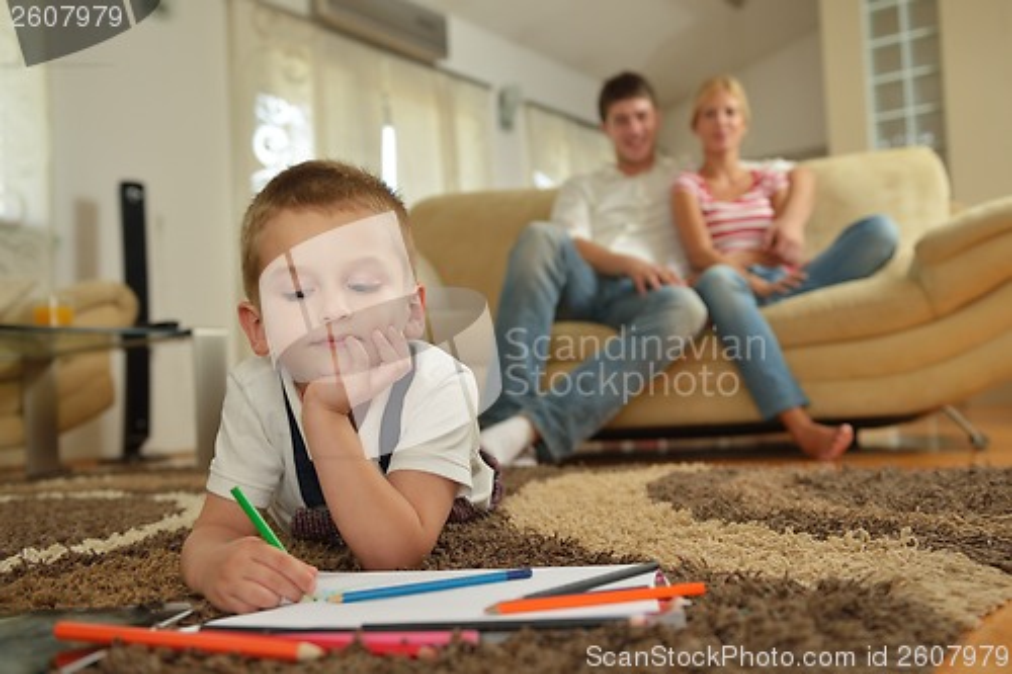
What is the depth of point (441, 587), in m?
0.511
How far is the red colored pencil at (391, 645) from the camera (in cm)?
42.2
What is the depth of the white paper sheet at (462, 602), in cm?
47.0
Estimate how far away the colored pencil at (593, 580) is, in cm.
48.7
